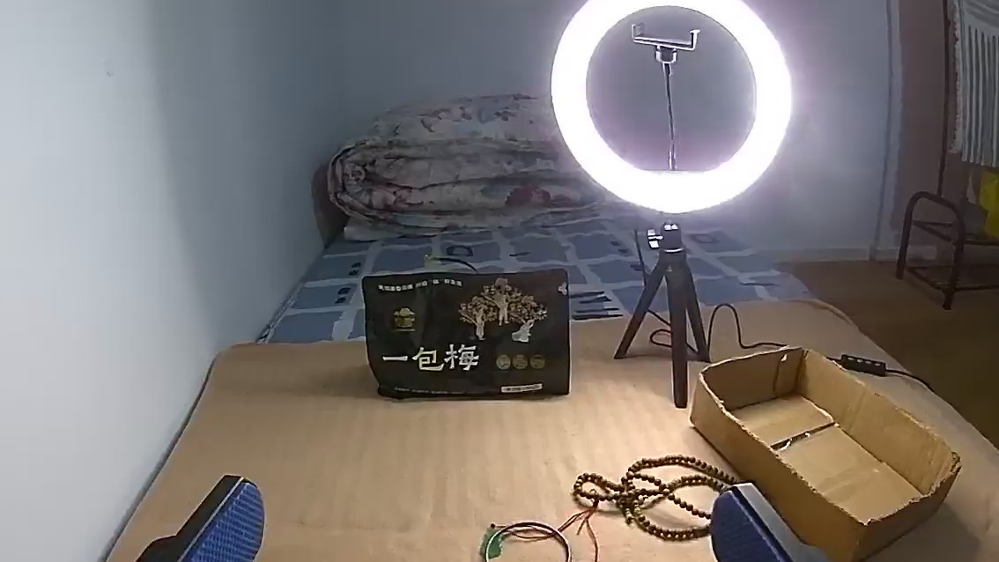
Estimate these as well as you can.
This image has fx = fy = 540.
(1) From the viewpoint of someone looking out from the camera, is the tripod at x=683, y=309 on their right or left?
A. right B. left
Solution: A
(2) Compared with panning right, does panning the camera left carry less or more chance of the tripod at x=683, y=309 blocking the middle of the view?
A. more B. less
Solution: B
